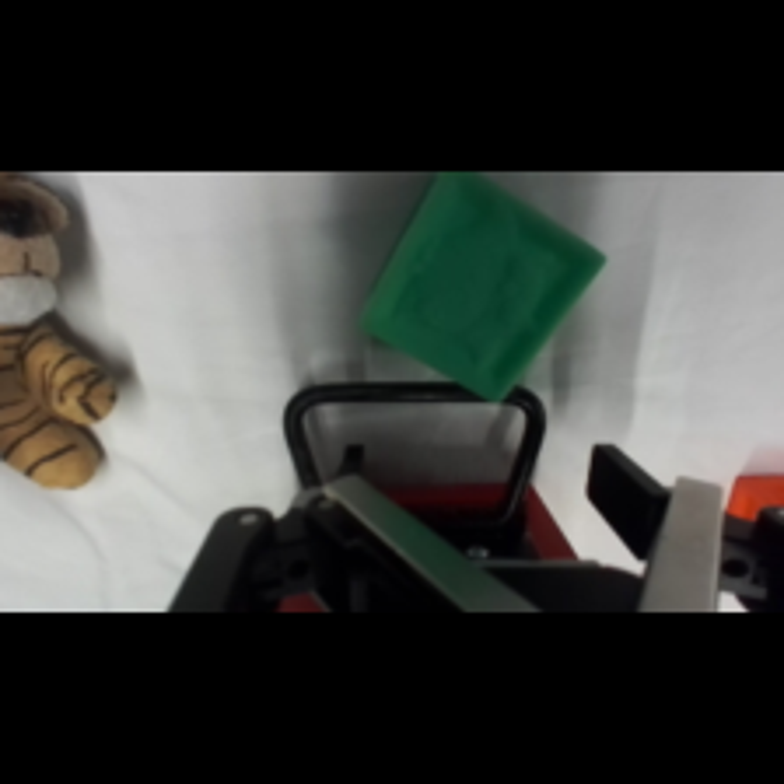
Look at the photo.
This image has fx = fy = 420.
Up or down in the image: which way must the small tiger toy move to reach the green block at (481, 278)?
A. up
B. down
A. up
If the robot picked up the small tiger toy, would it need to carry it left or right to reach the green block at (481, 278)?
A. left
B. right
B. right
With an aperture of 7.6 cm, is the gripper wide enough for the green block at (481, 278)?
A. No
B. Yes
B. Yes
